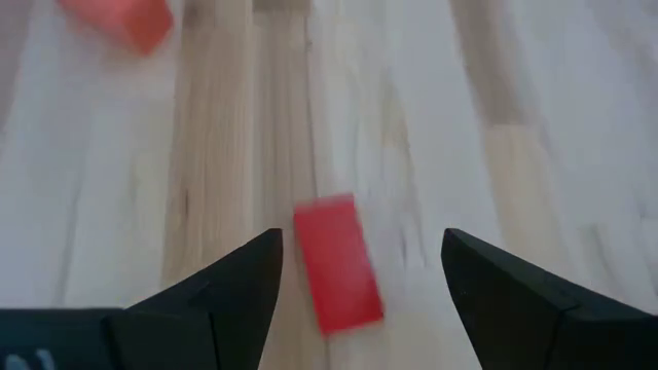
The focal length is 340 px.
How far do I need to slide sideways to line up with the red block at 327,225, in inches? 0.5 inches left
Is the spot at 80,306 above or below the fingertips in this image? Below
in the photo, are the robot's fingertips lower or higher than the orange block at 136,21 Lower
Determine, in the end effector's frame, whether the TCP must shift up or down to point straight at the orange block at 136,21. Up
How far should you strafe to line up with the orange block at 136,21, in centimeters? 11.8 centimeters left
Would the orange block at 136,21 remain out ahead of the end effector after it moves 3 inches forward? Yep
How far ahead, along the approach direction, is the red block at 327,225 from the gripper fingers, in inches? 1.8 inches
